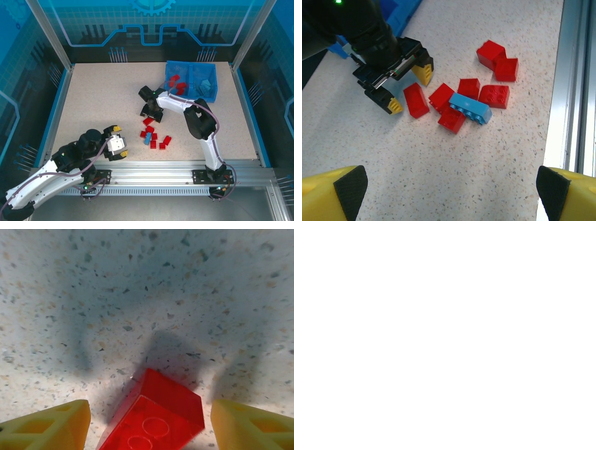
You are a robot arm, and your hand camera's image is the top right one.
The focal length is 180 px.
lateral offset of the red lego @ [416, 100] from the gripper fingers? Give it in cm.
Left: 6.6 cm.

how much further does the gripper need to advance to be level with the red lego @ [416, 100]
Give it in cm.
23.4 cm.

